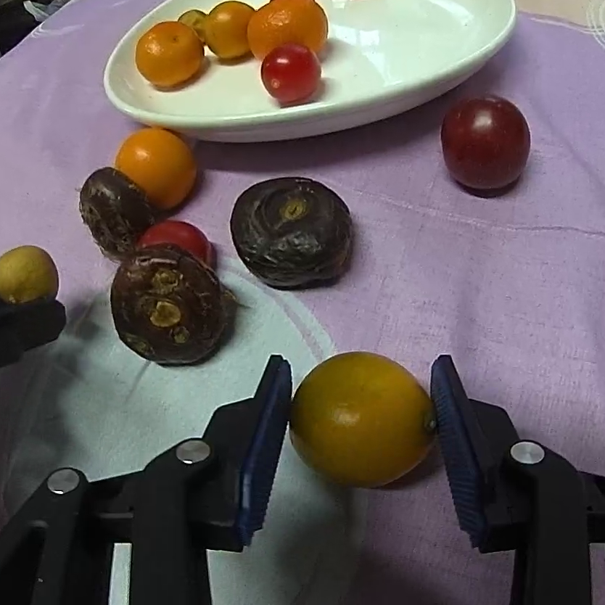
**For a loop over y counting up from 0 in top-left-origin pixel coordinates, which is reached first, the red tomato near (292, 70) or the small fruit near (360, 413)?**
the red tomato

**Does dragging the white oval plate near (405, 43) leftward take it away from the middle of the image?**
no

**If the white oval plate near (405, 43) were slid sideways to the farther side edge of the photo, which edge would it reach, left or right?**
left

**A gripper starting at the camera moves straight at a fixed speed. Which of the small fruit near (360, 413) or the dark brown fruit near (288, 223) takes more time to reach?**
the dark brown fruit

